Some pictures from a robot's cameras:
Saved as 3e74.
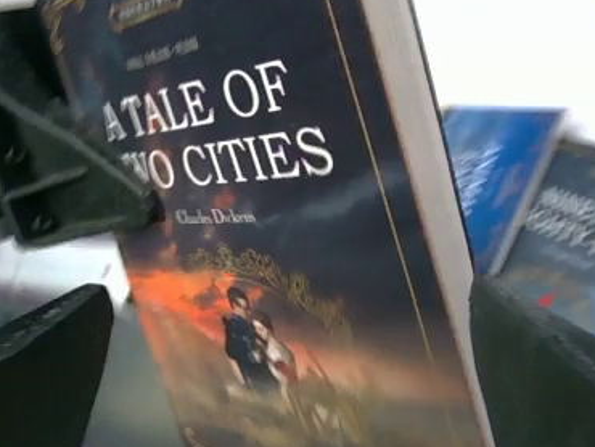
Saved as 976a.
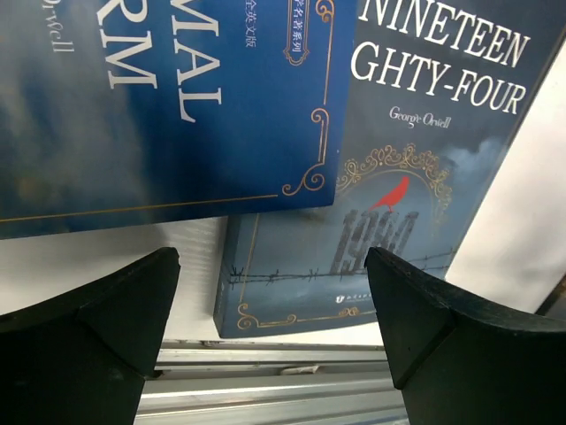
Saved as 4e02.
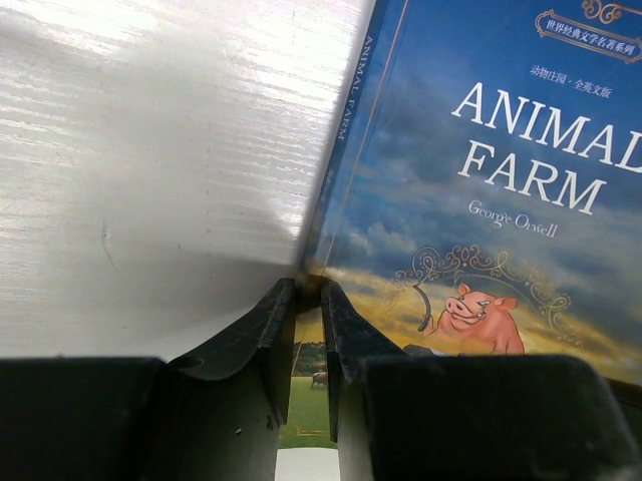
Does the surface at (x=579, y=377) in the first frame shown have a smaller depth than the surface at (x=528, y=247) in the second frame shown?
Yes.
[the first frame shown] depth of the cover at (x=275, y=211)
6.8 inches.
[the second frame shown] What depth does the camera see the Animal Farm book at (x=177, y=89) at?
4.0 inches.
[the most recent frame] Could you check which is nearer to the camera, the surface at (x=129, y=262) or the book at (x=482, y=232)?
The surface at (x=129, y=262).
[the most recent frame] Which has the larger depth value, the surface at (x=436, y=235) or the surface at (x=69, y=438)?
The surface at (x=436, y=235).
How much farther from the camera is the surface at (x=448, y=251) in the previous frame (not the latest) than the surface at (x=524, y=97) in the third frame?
2.7 inches.
